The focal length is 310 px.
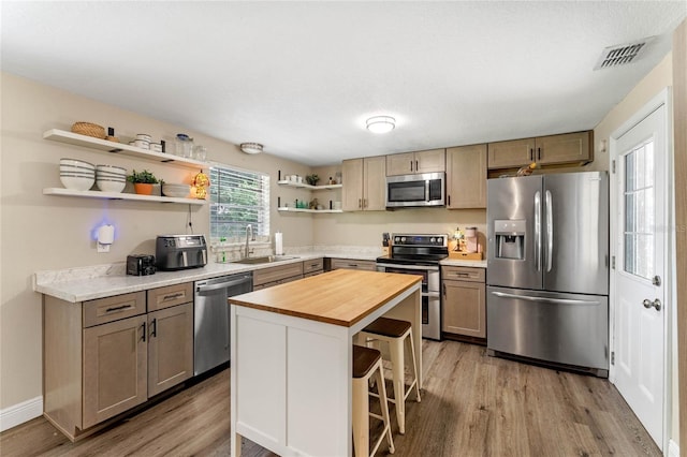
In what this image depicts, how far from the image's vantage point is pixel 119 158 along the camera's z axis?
8.63ft

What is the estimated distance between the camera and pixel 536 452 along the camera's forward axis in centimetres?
183

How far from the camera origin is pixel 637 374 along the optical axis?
7.22ft

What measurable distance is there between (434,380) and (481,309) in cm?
110

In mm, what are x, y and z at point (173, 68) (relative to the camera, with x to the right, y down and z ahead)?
(-1096, -1034, 1984)

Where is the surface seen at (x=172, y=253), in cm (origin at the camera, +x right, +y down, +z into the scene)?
(-153, 22, 274)

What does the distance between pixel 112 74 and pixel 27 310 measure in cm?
173

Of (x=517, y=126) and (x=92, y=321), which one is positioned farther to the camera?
(x=517, y=126)

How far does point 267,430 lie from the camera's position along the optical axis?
1659 mm

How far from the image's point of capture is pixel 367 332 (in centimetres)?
211

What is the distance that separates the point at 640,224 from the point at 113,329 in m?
3.74

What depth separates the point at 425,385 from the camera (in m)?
2.62

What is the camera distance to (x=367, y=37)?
5.46ft

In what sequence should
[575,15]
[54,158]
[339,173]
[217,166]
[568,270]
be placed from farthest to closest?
[339,173]
[217,166]
[568,270]
[54,158]
[575,15]

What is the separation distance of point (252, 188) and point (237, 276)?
1533 millimetres

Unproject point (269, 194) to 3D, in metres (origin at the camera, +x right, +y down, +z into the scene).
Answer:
(-1.03, -0.47, 4.31)

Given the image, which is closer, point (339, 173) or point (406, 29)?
point (406, 29)

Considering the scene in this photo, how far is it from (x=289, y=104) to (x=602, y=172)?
2813mm

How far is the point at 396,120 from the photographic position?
2947mm

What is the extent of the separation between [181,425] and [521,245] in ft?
10.7

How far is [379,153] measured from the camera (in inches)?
169

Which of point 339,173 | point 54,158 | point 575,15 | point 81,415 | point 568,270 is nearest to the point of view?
point 575,15

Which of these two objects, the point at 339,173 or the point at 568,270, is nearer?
the point at 568,270
